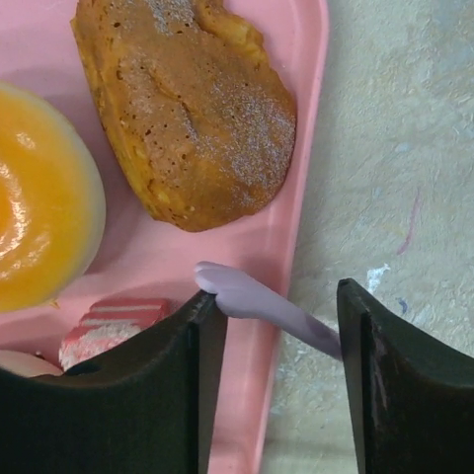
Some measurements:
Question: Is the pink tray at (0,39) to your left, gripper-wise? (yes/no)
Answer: Yes

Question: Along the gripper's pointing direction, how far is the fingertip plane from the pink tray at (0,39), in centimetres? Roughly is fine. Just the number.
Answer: 6

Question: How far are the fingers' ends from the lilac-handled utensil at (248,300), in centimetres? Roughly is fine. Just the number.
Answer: 2

